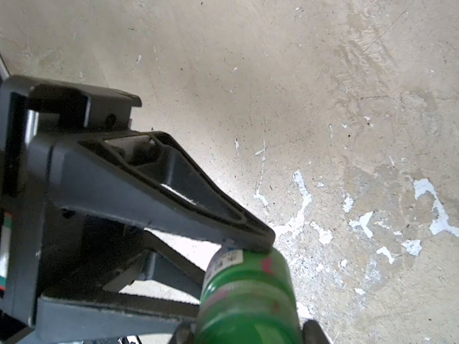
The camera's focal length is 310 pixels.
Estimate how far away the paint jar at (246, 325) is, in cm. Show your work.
Physical span ≈ 2.9 cm
Edge pixels: (197, 325), (300, 327)
Span in the image = √((300 − 197)² + (327 − 325)²) = 103 px
Depth = focal length × physical span ÷ span in the image = 310 × 2.9 ÷ 103 = 8.7 cm
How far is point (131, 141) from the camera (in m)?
0.129
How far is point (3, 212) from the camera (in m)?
0.112
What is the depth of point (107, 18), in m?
0.328
